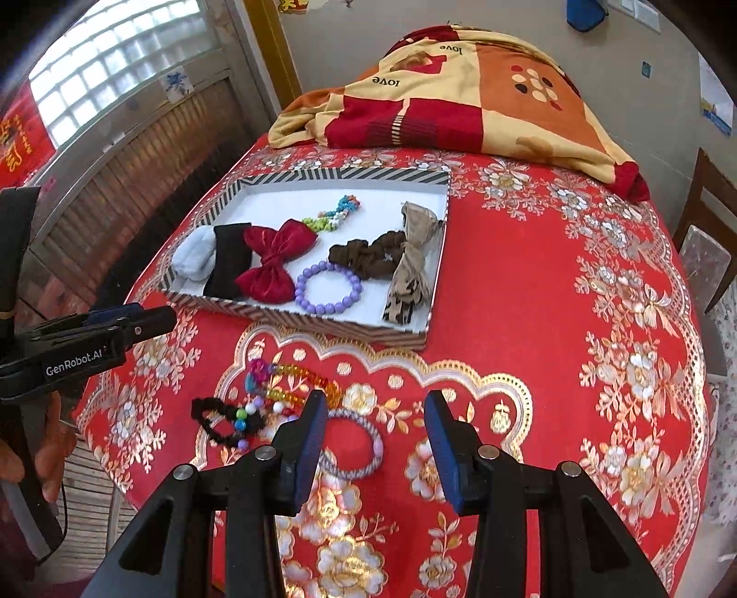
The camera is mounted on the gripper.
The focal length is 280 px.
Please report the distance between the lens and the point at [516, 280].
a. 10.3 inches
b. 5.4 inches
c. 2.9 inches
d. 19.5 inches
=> a.
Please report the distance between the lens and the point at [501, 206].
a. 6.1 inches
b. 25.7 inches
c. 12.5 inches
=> c.
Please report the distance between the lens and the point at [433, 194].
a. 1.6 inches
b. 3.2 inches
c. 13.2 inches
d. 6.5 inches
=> c.
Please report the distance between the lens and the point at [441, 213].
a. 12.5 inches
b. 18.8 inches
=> a.
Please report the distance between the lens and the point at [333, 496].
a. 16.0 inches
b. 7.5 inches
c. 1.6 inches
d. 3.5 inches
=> b.
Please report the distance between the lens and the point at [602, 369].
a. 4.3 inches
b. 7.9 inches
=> b.
